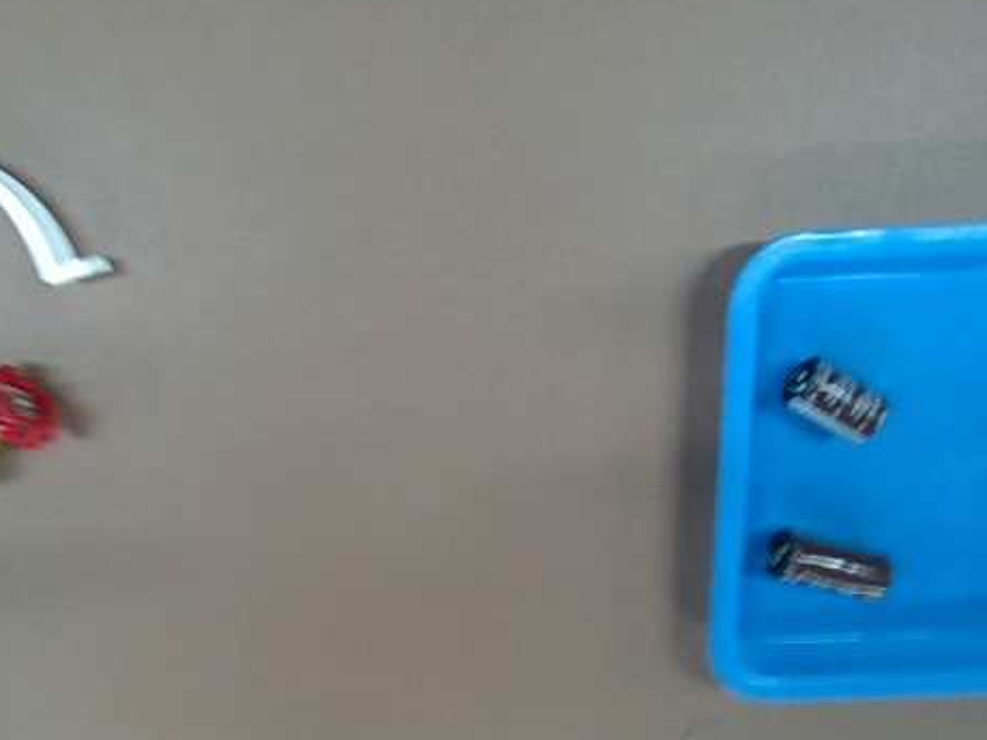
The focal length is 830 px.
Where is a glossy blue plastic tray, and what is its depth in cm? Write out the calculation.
Location: (966, 318)
Edges: (901, 230), (901, 696)
Span in pixels = 696 - 230 = 466 px
Actual span ≈ 26.1 cm
Distance from the camera = focal length × actual span / span in pixels = 830 × 26.1 / 466 = 46.5 cm
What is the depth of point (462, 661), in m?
0.517
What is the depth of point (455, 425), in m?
0.475
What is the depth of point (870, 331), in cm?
45.3
